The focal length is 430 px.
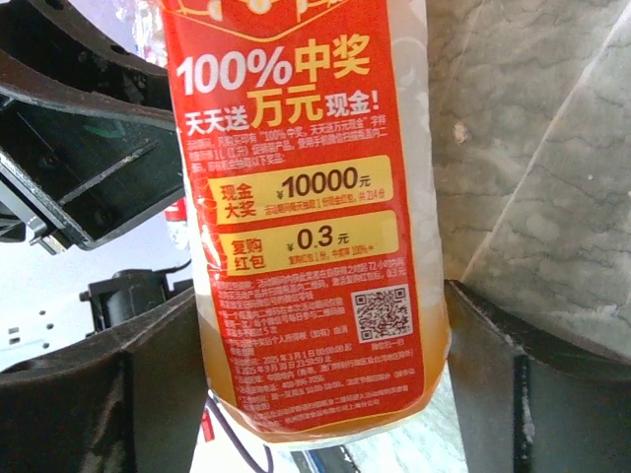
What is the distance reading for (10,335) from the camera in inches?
17.48

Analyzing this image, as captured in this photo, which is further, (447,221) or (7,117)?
(7,117)

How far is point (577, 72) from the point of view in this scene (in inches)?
3.65

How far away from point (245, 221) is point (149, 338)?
3.3cm

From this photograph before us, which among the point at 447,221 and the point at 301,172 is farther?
the point at 447,221

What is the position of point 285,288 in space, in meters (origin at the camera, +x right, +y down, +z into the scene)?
(-0.007, 0.012, 0.100)

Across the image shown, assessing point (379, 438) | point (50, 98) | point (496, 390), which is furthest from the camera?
point (379, 438)

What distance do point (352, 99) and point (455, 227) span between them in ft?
0.216

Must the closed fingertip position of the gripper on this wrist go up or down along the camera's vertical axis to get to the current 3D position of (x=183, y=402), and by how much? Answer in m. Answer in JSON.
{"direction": "down", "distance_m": 0.025}

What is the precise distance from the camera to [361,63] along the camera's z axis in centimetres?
9.6

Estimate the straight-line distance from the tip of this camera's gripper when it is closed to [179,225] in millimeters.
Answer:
392

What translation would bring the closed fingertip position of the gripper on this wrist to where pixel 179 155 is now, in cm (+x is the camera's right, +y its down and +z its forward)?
(-6.2, -5.1, 2.9)

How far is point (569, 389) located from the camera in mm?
58

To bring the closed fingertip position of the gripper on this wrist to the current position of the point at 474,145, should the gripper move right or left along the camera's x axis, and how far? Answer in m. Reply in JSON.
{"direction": "right", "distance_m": 0.041}

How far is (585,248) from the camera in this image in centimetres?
9.9

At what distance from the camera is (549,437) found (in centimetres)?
6.5

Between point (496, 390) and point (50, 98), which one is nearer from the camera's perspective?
point (496, 390)

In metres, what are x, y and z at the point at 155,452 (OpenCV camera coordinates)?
(-0.035, 0.048, 0.097)

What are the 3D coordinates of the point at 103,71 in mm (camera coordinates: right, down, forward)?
(-94, -73, 196)

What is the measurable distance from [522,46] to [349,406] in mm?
101

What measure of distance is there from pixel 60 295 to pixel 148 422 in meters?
0.709

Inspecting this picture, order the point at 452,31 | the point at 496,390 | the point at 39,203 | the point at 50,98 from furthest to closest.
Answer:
the point at 39,203 → the point at 50,98 → the point at 452,31 → the point at 496,390

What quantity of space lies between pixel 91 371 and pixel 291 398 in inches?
1.79

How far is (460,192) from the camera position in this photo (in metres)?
0.136

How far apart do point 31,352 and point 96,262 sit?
0.288m

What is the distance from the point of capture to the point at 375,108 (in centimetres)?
9.8

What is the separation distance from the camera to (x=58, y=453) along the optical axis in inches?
2.67
